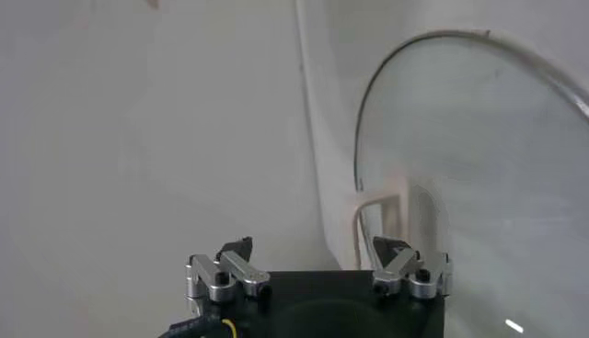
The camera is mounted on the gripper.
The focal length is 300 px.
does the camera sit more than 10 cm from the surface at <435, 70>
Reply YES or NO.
YES
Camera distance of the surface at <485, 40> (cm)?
About 16.0 cm.
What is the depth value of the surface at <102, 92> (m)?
Maybe 0.495 m.
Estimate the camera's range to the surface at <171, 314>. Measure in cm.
About 61.1 cm.
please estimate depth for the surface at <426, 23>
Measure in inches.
8.0 in or so.
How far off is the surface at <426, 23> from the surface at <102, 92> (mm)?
Estimated: 504 mm.
